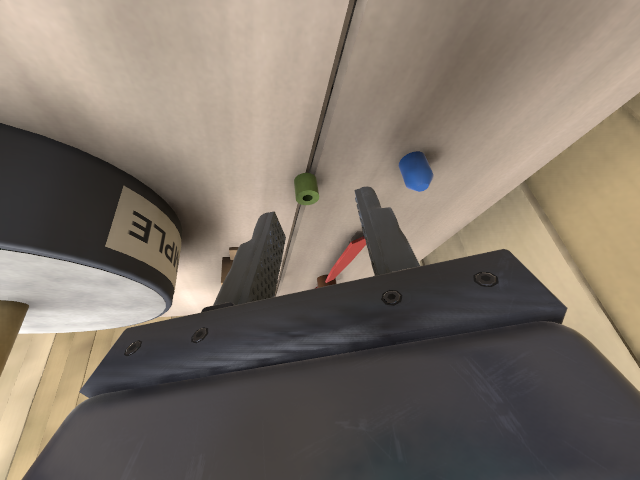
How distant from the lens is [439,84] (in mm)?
131

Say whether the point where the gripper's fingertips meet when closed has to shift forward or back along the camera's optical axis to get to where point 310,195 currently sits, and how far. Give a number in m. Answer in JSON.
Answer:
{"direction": "forward", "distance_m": 0.023}

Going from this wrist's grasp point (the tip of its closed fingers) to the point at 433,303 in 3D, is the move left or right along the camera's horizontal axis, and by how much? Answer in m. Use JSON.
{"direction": "right", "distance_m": 0.026}

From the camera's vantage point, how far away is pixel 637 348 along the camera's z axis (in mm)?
176

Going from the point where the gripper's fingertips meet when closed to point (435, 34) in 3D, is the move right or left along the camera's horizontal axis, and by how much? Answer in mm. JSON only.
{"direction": "right", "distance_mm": 51}

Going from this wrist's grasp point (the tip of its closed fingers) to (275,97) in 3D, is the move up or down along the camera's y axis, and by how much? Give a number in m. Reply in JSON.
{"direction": "up", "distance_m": 0.054}

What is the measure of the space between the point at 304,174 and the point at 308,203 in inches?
0.77

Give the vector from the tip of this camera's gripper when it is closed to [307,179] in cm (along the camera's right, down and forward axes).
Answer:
(-0.7, -2.5, 1.6)

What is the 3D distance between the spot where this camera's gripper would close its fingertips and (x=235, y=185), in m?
0.064

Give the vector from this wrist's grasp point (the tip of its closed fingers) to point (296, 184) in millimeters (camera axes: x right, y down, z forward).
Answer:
(-15, -22, 18)

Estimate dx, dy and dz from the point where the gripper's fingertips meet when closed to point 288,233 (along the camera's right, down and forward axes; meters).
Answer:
(-0.028, 0.009, 0.086)

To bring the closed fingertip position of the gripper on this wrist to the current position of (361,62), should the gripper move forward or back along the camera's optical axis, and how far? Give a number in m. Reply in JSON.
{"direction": "back", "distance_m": 0.038}

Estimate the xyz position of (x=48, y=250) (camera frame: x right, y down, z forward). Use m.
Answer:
(-0.118, 0.005, 0.112)

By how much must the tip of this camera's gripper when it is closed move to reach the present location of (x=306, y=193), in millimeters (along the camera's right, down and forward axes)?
(-8, -15, 14)

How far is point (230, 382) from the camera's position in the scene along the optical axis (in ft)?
0.177

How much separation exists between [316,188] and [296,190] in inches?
0.52

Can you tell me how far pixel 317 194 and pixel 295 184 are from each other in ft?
0.055

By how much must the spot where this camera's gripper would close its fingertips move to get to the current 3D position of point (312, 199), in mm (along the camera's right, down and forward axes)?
(-4, -12, 21)

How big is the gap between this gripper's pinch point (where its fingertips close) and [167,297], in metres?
0.119

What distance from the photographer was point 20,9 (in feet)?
0.290
